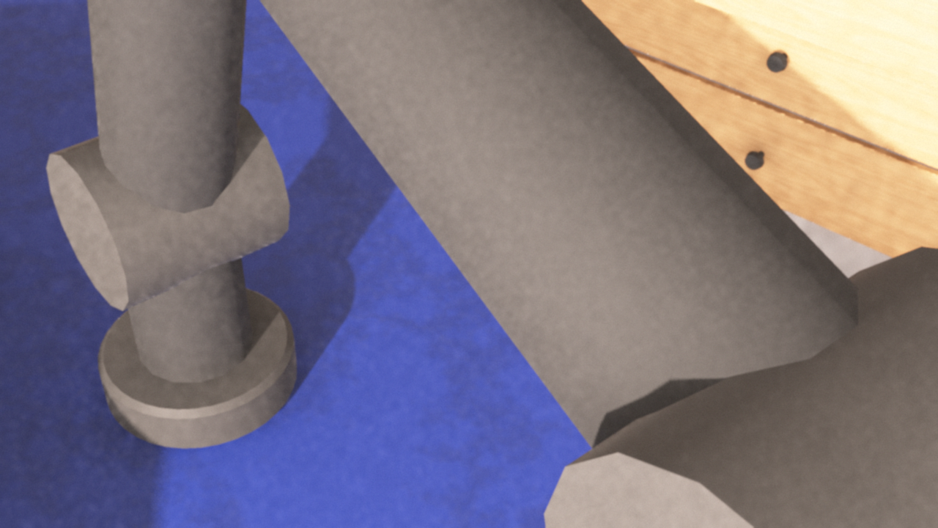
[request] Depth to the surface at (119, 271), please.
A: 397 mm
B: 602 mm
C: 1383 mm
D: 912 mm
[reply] B: 602 mm
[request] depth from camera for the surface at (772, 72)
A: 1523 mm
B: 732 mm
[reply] A: 1523 mm
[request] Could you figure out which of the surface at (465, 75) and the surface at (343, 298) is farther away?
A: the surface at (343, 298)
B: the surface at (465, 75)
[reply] A: the surface at (343, 298)
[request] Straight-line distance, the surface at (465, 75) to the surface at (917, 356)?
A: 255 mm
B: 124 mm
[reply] B: 124 mm
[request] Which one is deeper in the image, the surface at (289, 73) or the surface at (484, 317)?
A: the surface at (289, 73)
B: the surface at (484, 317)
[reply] A: the surface at (289, 73)
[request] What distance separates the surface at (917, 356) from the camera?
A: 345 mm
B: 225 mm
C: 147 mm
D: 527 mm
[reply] B: 225 mm
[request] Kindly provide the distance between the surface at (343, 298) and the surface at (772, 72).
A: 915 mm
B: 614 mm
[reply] A: 915 mm
